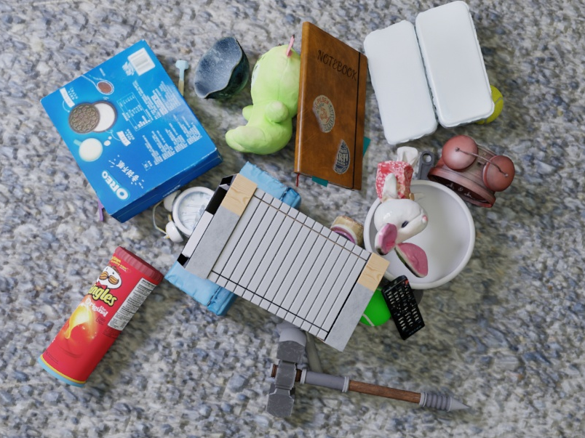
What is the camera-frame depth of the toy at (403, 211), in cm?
100.9
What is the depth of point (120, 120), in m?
1.039
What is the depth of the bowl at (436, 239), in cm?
108.6
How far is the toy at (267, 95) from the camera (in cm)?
106.9
